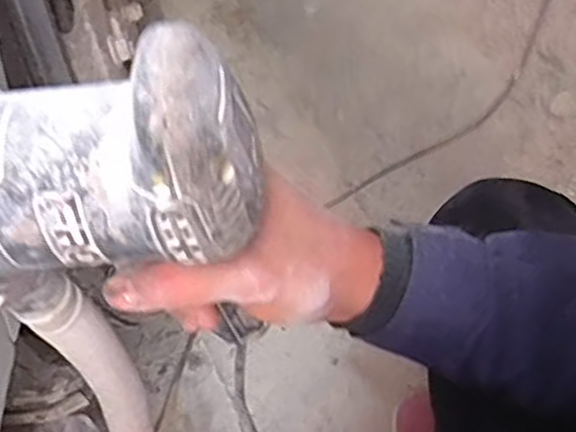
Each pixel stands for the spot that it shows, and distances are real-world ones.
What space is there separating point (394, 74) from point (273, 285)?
1.061m

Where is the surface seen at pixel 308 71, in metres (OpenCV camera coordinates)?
(0.040, -0.274, 1.375)

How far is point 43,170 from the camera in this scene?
0.925 feet

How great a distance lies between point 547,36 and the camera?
1.419m

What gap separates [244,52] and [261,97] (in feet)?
0.416

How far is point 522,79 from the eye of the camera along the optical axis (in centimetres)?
135.7

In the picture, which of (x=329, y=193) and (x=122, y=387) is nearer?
(x=122, y=387)

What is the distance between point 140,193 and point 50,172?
0.117ft

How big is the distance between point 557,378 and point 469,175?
865 millimetres

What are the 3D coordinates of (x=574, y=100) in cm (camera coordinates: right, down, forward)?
(53.7, -21.7, 132.4)

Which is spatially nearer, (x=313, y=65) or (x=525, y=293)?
(x=525, y=293)

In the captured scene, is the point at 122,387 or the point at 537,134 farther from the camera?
the point at 537,134

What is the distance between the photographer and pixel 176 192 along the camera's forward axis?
26.8 centimetres

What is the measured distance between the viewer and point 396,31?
4.461ft

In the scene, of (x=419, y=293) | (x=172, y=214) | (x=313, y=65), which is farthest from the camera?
(x=313, y=65)

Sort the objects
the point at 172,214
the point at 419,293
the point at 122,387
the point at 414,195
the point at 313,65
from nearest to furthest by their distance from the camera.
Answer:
the point at 172,214
the point at 419,293
the point at 122,387
the point at 414,195
the point at 313,65

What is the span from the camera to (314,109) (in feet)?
4.305

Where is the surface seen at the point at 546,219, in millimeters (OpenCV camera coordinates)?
(210, 3, 575)

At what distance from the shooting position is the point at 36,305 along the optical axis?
395mm

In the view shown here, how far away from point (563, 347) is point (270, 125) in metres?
0.984

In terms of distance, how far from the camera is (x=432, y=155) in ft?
4.086

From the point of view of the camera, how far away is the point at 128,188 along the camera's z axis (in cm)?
28.1

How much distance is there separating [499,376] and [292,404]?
0.622 meters
